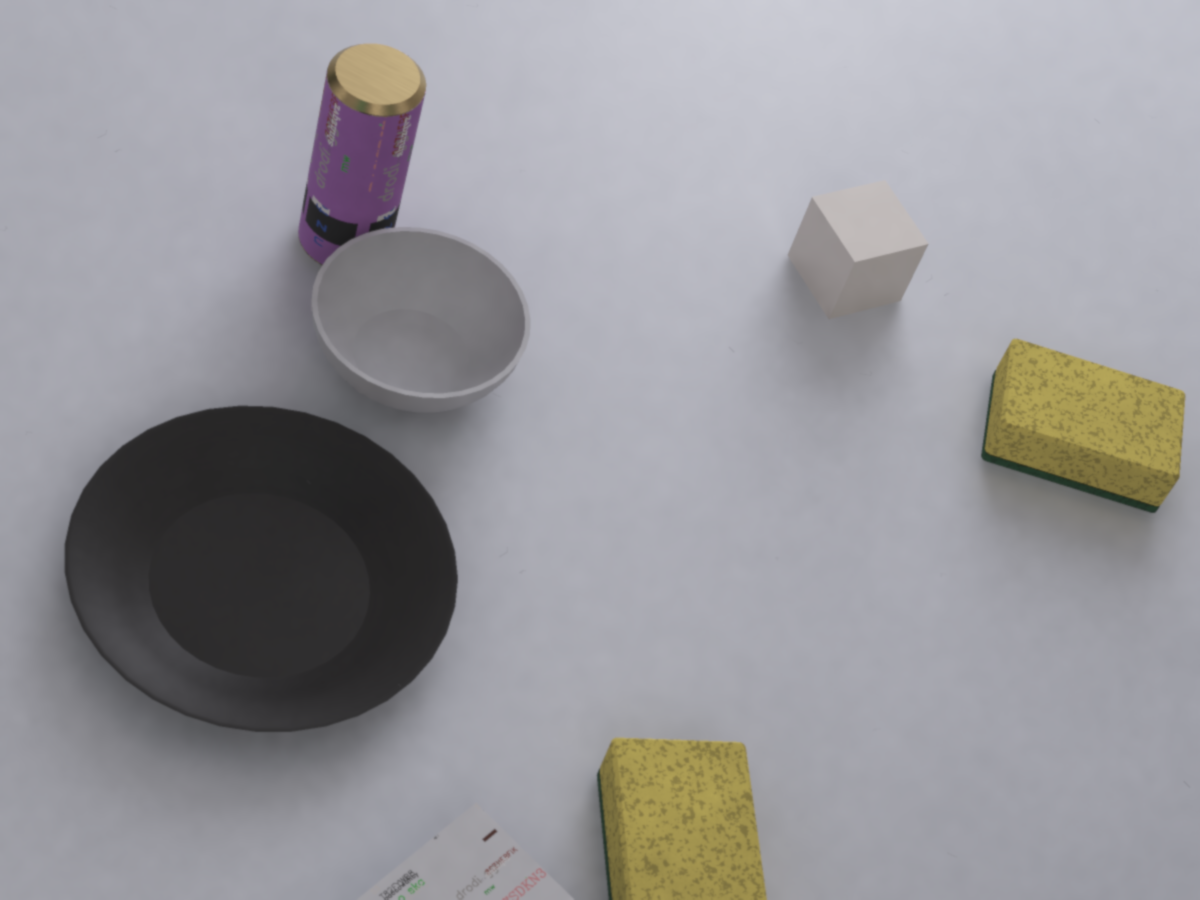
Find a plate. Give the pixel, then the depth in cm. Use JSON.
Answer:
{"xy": [261, 568], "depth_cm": 123.1}

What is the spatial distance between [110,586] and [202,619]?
0.048 meters

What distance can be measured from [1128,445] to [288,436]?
473mm

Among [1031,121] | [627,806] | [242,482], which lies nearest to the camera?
[627,806]

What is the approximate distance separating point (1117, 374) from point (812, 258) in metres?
0.189

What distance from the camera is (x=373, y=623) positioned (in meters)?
1.224

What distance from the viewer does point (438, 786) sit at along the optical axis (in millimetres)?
1183

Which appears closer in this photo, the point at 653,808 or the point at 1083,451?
the point at 653,808

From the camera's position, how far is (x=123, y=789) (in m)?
1.145

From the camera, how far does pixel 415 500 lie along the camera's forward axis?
1256 mm

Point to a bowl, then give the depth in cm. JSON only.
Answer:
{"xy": [419, 318], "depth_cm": 135.3}

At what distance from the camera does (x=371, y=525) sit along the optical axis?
4.121 ft

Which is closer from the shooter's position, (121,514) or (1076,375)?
(121,514)

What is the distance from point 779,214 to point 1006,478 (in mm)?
219

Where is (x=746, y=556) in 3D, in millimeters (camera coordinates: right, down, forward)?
(79, 58, 1309)

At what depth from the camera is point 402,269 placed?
1.351 metres

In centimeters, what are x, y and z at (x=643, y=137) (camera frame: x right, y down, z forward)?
(2.7, -19.1, 148.4)

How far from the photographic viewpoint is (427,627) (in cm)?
121.3

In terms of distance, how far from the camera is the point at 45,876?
1110 mm
